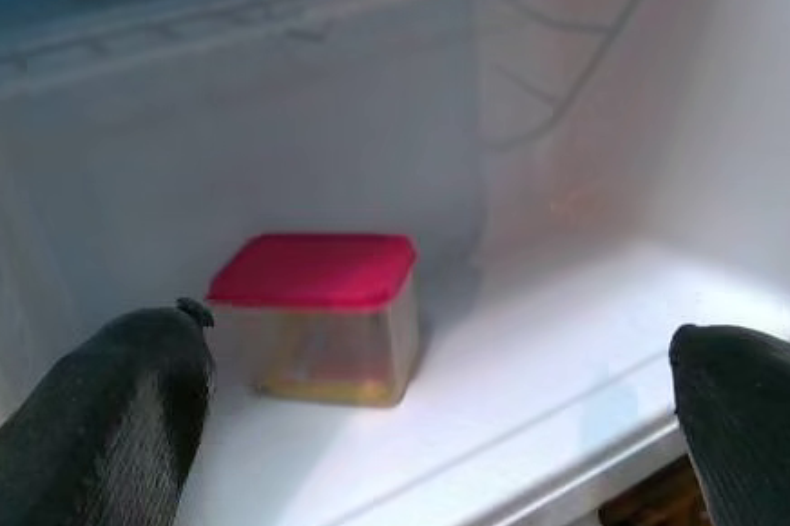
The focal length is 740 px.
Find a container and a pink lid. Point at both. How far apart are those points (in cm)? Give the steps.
Container: pixel (323, 305), depth ≈ 33.8 cm
Pink lid: pixel (287, 271), depth ≈ 36.4 cm
Difference in the image plane ≈ 2.6 cm
Depth difference = 36.4 - 33.8 = 2.6 cm
Total distance = √(difference in the image plane² + depth difference²) = √(2.6² + 2.6²) = 3.7 cm
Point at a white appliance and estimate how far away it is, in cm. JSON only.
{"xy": [584, 62], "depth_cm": 46.0}
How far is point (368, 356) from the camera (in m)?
0.354
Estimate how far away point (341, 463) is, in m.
0.340
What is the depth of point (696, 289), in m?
0.420
